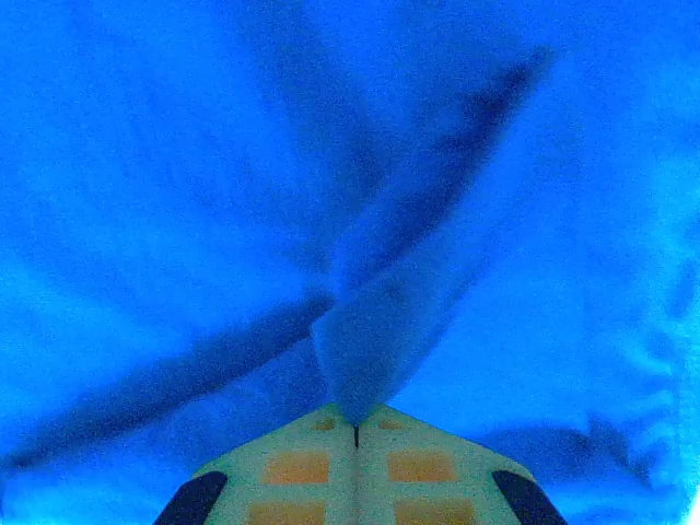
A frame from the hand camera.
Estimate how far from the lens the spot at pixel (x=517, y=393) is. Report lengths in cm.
Approximately 14.3 centimeters
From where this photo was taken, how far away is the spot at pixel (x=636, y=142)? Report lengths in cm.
Approximately 11.1 centimeters
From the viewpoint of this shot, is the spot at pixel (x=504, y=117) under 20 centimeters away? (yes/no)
Yes
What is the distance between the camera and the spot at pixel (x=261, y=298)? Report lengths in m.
Approximately 0.120 meters
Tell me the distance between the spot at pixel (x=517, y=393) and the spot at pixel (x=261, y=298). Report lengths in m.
Approximately 0.090 meters
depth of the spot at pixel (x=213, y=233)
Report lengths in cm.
Approximately 11.1 centimeters
